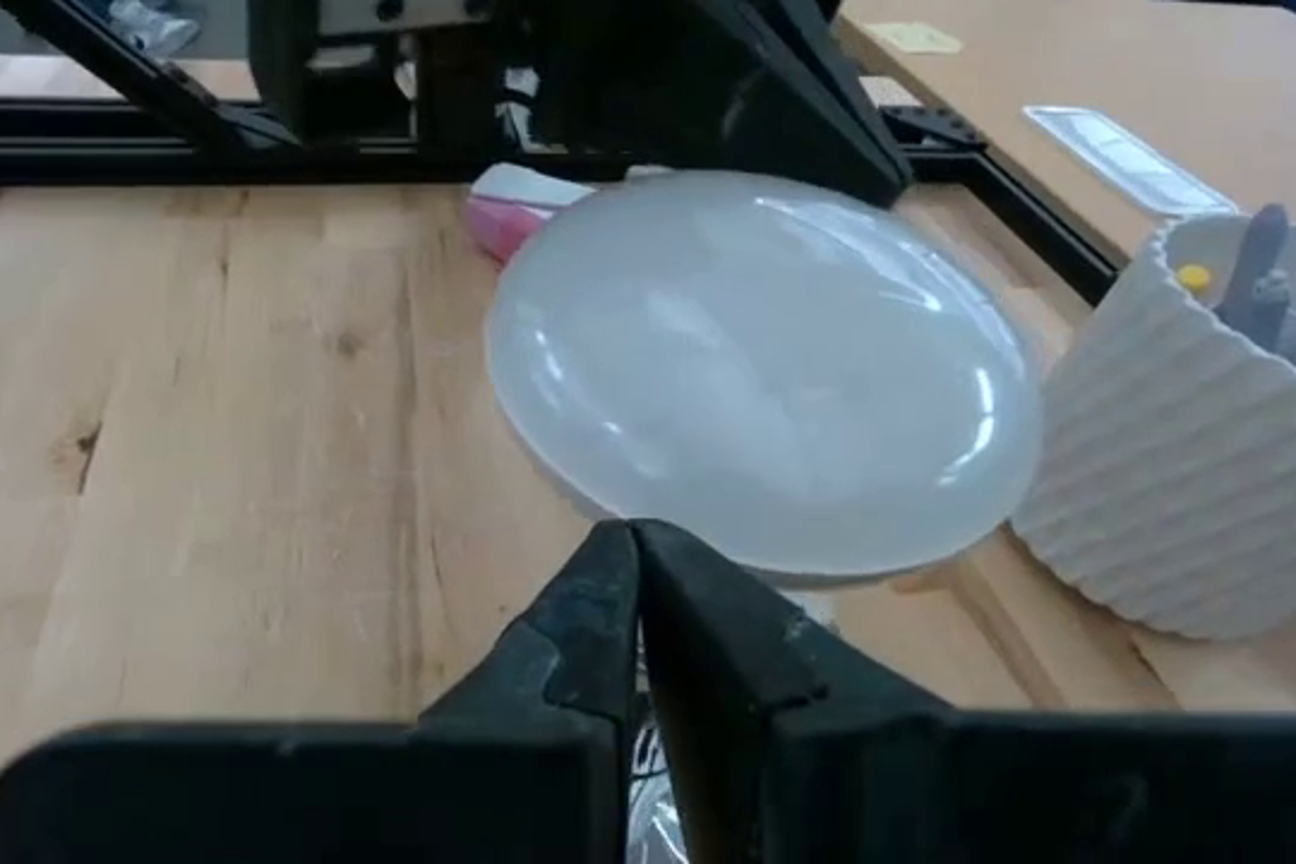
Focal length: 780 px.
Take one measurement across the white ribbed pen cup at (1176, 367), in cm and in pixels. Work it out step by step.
True span ~ 15.2 cm
Endpoints: (1176, 222), (1176, 632)
Span in pixels = 632 - 222 = 410 px
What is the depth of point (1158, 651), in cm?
30.0
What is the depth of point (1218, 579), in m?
0.270
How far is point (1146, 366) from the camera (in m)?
0.243
